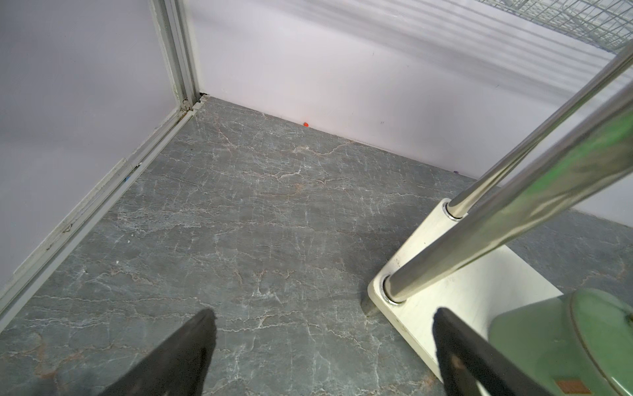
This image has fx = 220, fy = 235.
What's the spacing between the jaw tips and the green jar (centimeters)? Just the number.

20.2

